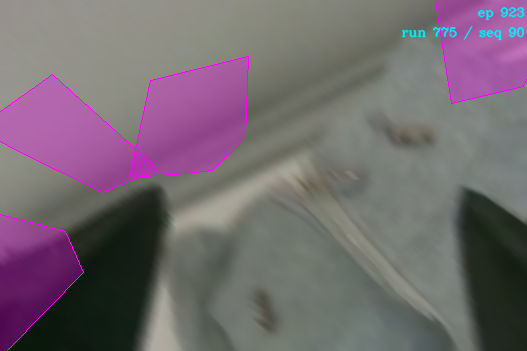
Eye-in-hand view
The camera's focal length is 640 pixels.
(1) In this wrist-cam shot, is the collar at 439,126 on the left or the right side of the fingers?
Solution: right
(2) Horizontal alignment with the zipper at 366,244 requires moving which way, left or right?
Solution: right
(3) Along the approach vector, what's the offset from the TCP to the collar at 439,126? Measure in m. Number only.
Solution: 0.213
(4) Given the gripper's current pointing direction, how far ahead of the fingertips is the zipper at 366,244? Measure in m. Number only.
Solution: 0.133
